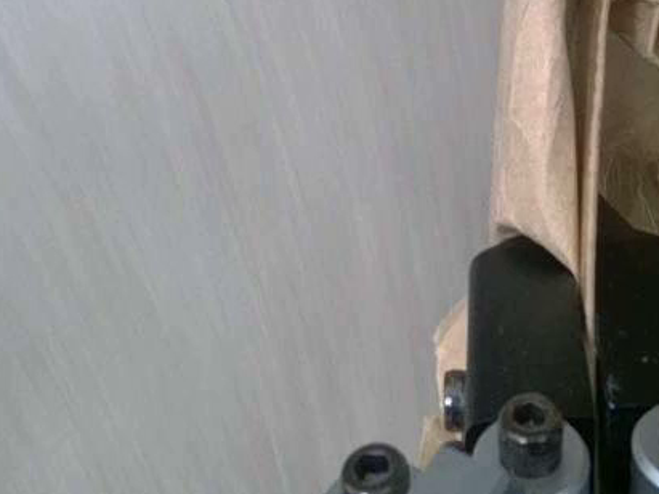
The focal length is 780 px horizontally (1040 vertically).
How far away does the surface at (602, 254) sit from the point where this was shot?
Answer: 5.3in
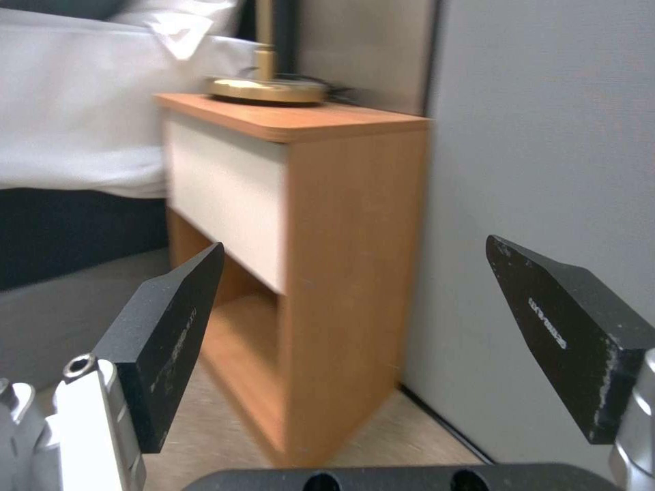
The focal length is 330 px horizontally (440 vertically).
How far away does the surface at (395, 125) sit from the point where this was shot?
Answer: 18.5in
